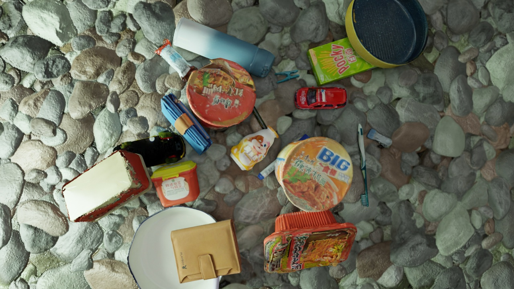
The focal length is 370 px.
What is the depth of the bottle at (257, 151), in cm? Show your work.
Edge pixels: (236, 163), (274, 130)
Real span: about 11.1 cm
Apparent span = sqrt((274 - 236)^2 + (163 - 130)^2) = 50 px
Distance from the camera = focal length * real span / apparent span = 370 * 11.1 / 50 = 82.1 cm
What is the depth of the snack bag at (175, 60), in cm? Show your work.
Edge pixels: (161, 45), (190, 74)
Real span: about 9.1 cm
Apparent span = sqrt((190 - 161)^2 + (74 - 45)^2) = 41 px
Distance from the camera = focal length * real span / apparent span = 370 * 9.1 / 41 = 82.1 cm
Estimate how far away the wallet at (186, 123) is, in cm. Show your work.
Edge pixels: (162, 97), (208, 148)
Real span: about 14.3 cm
Apparent span = sqrt((208 - 162)^2 + (148 - 97)^2) = 69 px
Distance from the camera = focal length * real span / apparent span = 370 * 14.3 / 69 = 76.7 cm
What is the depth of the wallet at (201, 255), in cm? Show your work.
Edge pixels: (174, 257), (238, 244)
Real span: about 13.0 cm
Apparent span = sqrt((238 - 174)^2 + (257 - 244)^2) = 65 px
Distance from the camera = focal length * real span / apparent span = 370 * 13.0 / 65 = 74.0 cm
